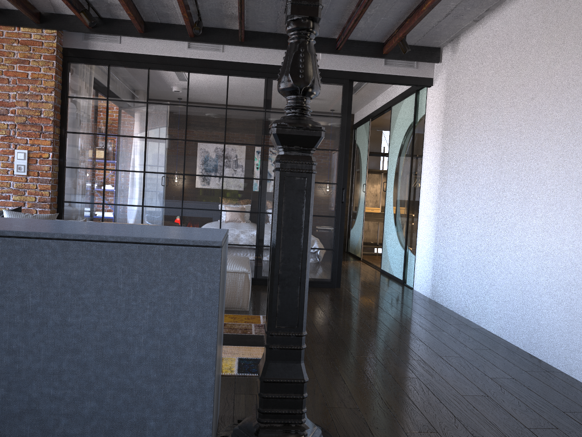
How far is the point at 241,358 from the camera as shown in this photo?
10.0ft

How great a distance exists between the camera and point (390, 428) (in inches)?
88.3

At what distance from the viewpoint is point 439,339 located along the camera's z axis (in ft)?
12.5

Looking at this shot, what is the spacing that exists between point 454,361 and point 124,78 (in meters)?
4.35

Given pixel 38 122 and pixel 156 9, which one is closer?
pixel 156 9

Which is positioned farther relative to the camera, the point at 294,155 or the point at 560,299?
the point at 560,299

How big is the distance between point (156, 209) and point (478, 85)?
3.52m

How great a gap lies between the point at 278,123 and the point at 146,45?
4.13 m

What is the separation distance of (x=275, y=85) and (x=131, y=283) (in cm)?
435

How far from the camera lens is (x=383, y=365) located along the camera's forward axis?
10.2ft

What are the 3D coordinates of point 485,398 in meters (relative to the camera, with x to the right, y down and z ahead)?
(1.03, 0.93, 2.67)

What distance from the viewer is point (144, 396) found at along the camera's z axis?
164 cm

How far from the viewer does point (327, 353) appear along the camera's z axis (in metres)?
3.30

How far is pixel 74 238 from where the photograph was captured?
62.8 inches

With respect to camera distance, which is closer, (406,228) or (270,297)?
(270,297)

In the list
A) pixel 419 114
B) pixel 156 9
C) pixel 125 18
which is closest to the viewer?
pixel 156 9

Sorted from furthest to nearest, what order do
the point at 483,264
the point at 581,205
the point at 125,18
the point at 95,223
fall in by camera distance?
1. the point at 125,18
2. the point at 483,264
3. the point at 581,205
4. the point at 95,223

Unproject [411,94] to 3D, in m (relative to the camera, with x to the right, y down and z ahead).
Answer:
(1.53, -1.62, 6.44)

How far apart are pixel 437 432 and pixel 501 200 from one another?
7.87 ft

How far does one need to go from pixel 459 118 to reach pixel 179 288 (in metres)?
4.09

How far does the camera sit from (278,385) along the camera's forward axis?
6.41 feet

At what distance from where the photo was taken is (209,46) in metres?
5.49

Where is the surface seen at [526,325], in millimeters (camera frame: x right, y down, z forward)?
(1691, 743, 3627)
